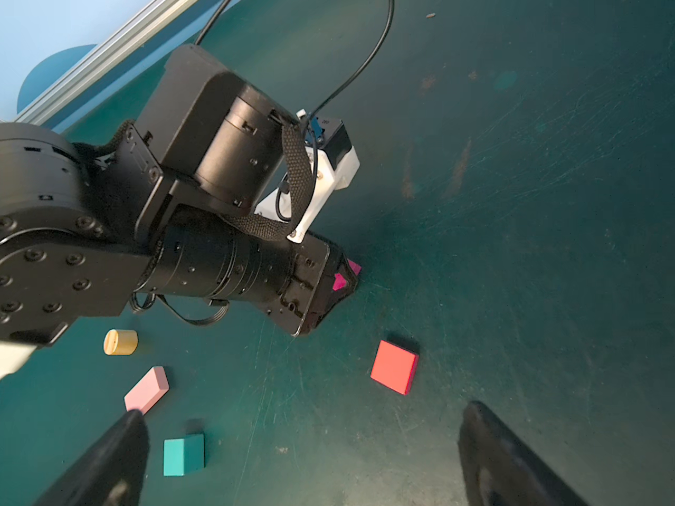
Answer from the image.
Is pulling the pink block at (144, 394) to the left in the photo a way to move it away from the red cube at (394, 365)?
yes

Which direction in the picture, right or left, would the teal cube at (187, 449) travel if it were pushed directly toward the gripper?
right

If a point cloud filter discards everything nearer than a cutoff distance, which of the pink block at (144, 394) or the red cube at (394, 365) could survive while the other is cut?
the pink block

If a flash went off at the camera, which object would its light reach last, the pink block at (144, 394) or the red cube at (394, 365)?
the pink block

Would the centre of the photo get closer to the pink block at (144, 394) if the pink block at (144, 394) were nudged slightly rightward?
yes

To make space for a caption beside the red cube at (394, 365), away from the teal cube at (187, 449), should the image be padded on the left or right edge?
right

